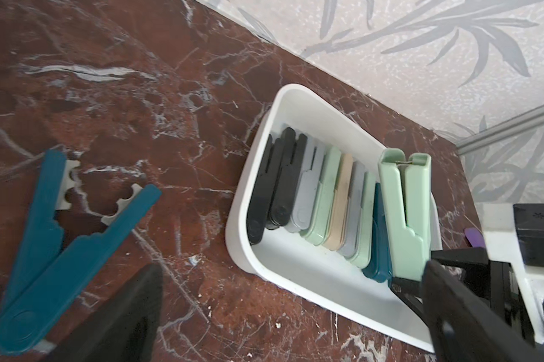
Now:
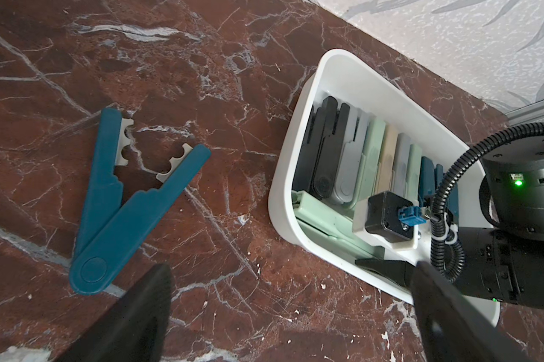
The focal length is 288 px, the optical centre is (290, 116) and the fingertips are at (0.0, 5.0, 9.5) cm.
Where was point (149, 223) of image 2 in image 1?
[91, 269]
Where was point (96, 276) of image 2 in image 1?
[25, 332]
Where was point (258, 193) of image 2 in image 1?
[211, 231]
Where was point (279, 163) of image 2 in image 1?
[235, 197]
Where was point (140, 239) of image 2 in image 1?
[79, 287]
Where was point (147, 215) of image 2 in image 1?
[89, 260]
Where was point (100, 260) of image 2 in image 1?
[31, 314]
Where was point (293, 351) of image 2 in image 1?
out of view
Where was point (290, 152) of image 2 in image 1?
[246, 181]
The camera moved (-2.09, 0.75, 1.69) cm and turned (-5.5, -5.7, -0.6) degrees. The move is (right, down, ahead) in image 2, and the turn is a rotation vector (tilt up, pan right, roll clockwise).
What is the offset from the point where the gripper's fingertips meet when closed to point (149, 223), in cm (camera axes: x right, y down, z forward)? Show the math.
Match in image 1: (91, 269)
Lens distortion: small, but non-square pixels can throw off triangulation
Depth ≈ 24.3 cm
Right of the camera ≈ -11.9 cm
Down from the camera ≈ 8.5 cm
From the fingertips = (right, down, depth) − fingertips = (-11.9, 8.5, 24.3) − (0.0, 5.0, 9.5) = (-11.9, 3.5, 14.8) cm
Between the fingers? no
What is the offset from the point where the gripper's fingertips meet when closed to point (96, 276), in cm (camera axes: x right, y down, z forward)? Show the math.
Match in image 1: (25, 332)
Lens distortion: small, but non-square pixels can throw off triangulation
Depth ≈ 21.2 cm
Right of the camera ≈ -14.4 cm
Down from the camera ≈ 11.1 cm
From the fingertips = (right, down, depth) − fingertips = (-14.4, 11.1, 21.2) − (0.0, 5.0, 9.5) = (-14.4, 6.1, 11.7) cm
Between the fingers? no
